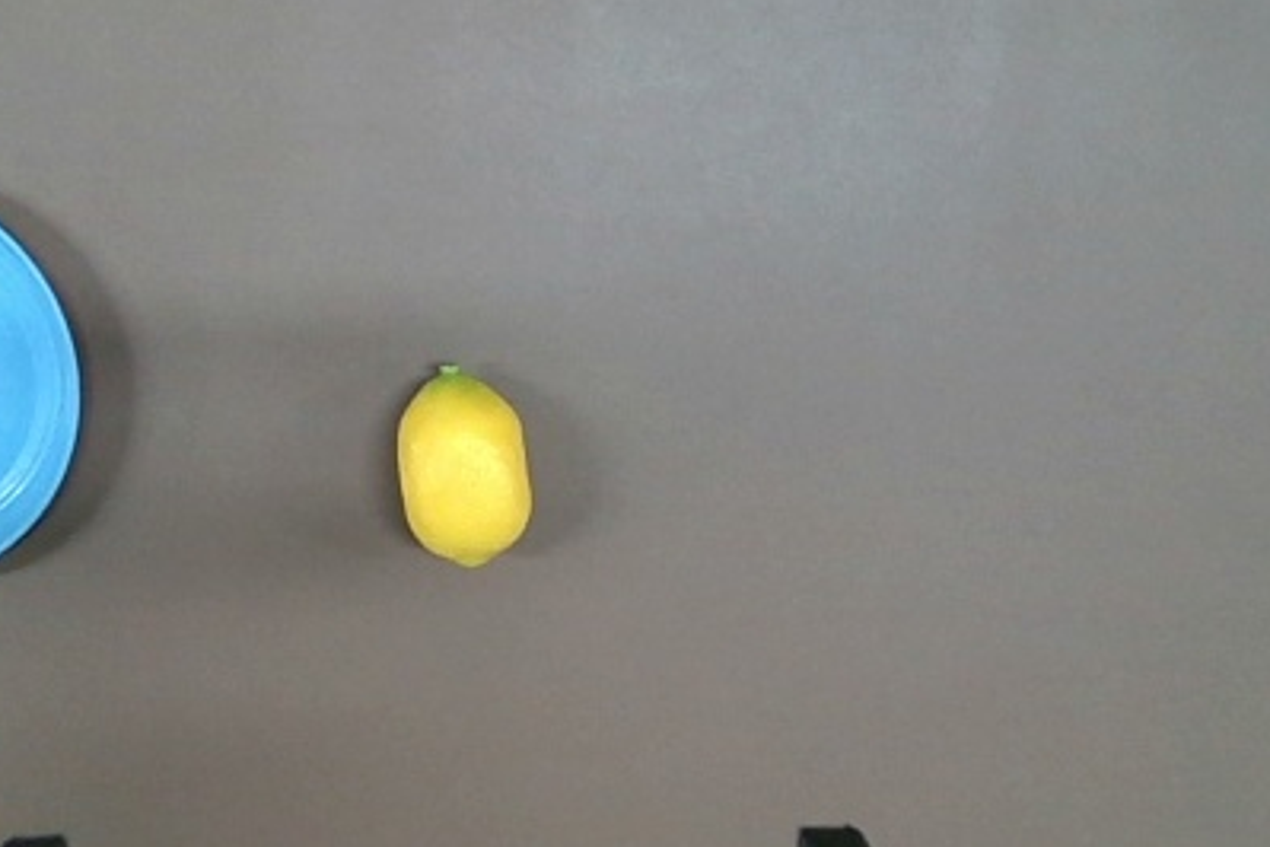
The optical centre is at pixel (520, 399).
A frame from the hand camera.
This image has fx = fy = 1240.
With axes x right, y down, z forward, give the vector in cm that goes from the camera to the lemon.
-2.4, 4.1, 54.5
